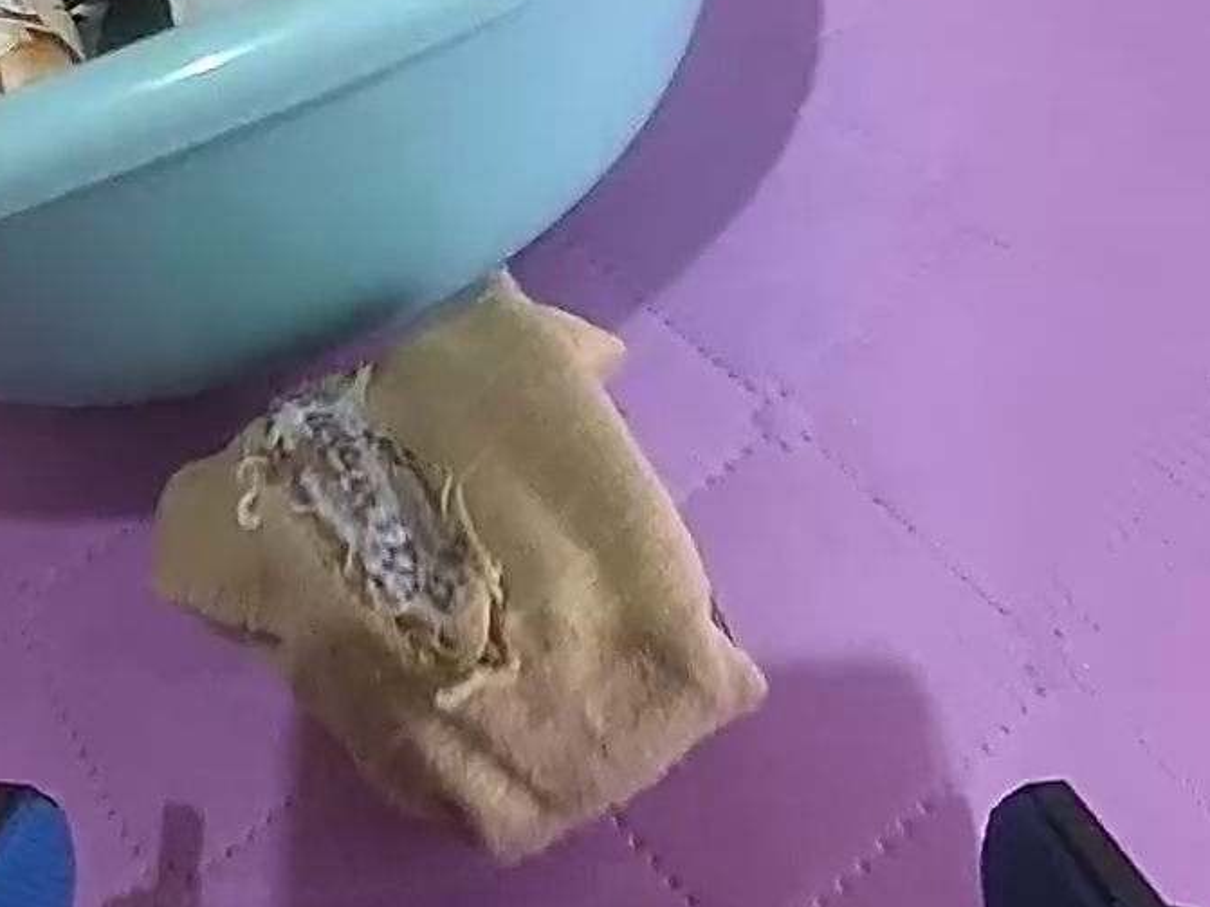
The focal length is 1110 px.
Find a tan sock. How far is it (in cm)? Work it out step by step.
Pixel: (449, 543)
Edges: (338, 378), (589, 818)
Span in pixels = √((589 - 338)² + (818 - 378)²) = 507 px
Physical span ≈ 6.5 cm
Distance = focal length · physical span / span in pixels = 1110 · 6.5 / 507 = 14.2 cm
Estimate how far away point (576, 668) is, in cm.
12.3
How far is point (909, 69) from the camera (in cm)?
21.3
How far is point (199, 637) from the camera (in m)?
0.169
